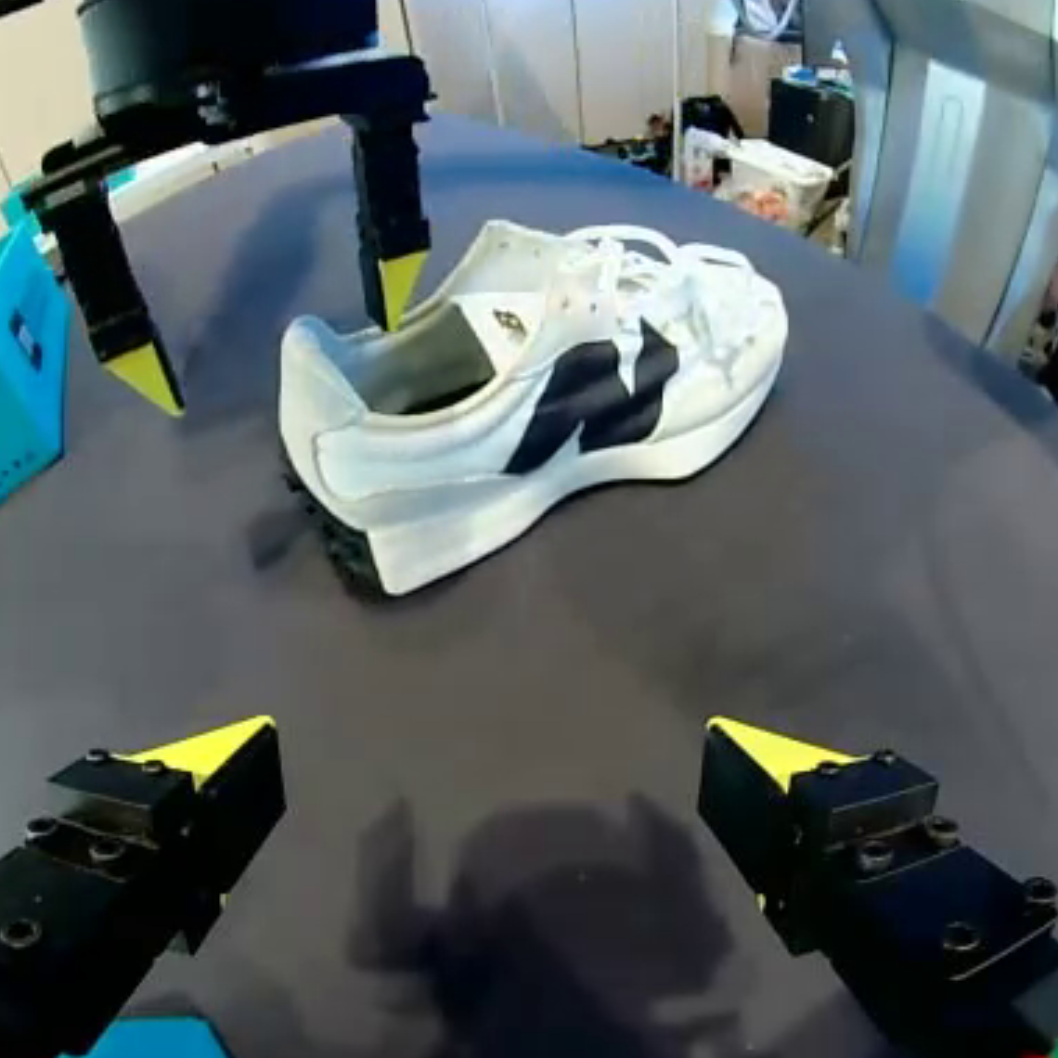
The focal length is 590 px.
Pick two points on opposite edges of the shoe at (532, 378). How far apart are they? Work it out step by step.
Actual size ~ 12.6 cm
Opposite edges: (476, 244), (579, 491)
Size in the image = sqrt((579 - 476)**2 + (491 - 244)**2) = 268 px
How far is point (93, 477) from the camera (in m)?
0.358
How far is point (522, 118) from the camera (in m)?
2.133
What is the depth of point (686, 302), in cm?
25.8
